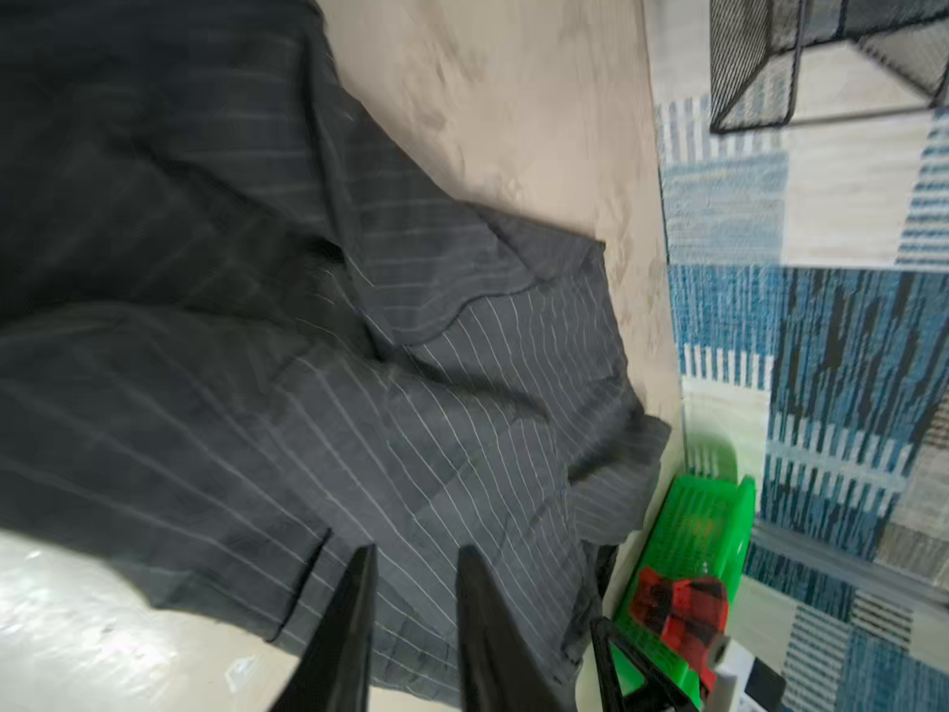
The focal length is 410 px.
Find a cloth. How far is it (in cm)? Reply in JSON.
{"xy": [365, 327], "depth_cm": 19.9}
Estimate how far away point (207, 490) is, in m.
0.14
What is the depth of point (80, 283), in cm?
11.8
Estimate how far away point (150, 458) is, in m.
0.12
